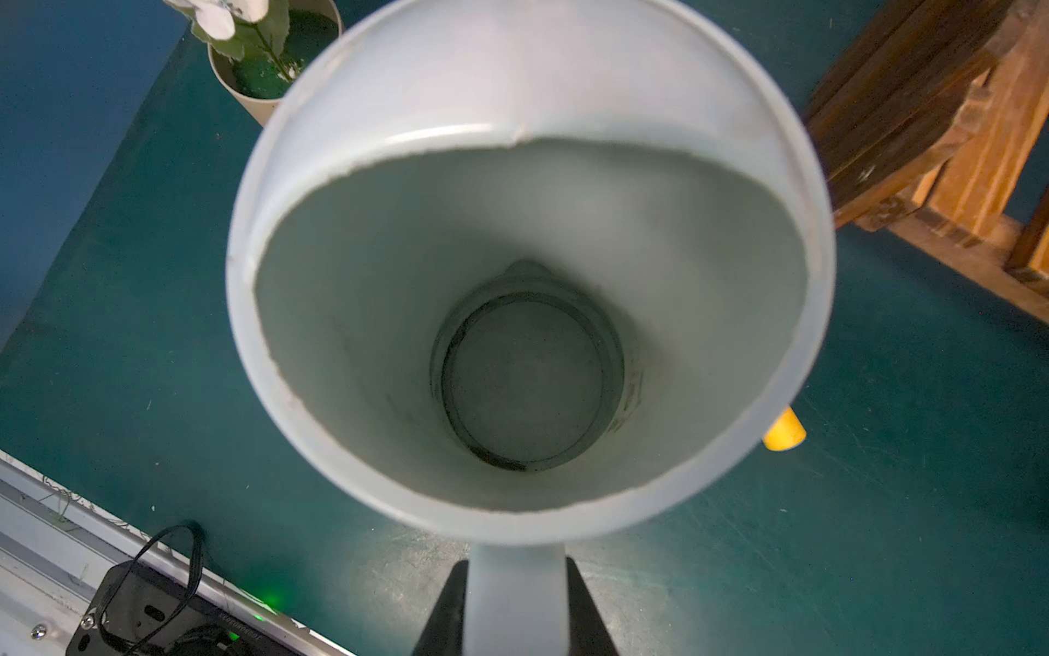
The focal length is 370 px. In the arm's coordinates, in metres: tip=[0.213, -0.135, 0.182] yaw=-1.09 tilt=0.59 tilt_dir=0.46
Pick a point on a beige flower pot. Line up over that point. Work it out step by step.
Beige flower pot: pixel (260, 107)
Going straight down, the gripper lands at: (520, 550)
Gap right in the image ≈ -0.152 m
Gap up in the image ≈ 0.193 m
Image right, in the arm's axes = (cos(yaw), sin(yaw)) = (cos(-1.09), sin(-1.09)) = (0.462, -0.887)
Image up, in the arm's axes = (-sin(yaw), cos(yaw)) = (0.887, 0.462)
Move = gap right * image right + gap up * image up = -0.152 * (0.462, -0.887) + 0.193 * (0.887, 0.462) = (0.101, 0.224) m
New position = tip + move = (0.213, -0.135) + (0.101, 0.224) = (0.314, 0.089) m
Length of the move = sqrt(0.101^2 + 0.224^2) = 0.246 m
Lined up already (within 0.02 m)? 0.246 >= 0.02, so no
